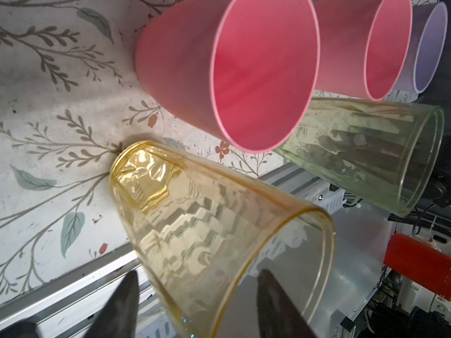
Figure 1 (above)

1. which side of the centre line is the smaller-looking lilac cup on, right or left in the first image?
right
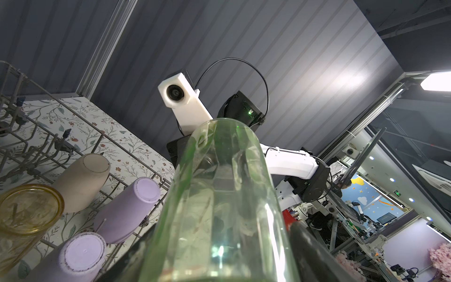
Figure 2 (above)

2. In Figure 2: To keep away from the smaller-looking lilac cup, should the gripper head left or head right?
right
